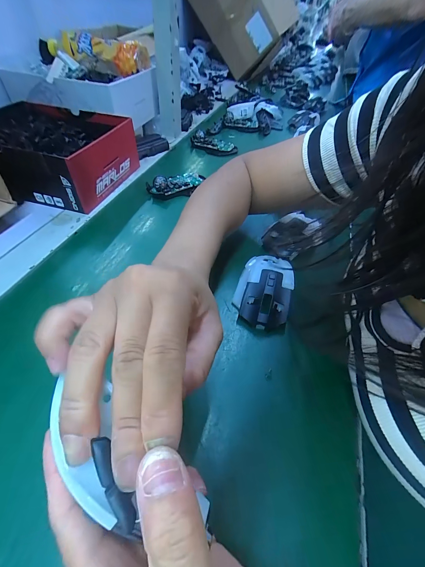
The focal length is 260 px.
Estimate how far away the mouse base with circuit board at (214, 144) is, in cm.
59.6
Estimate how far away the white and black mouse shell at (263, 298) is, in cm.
31.4
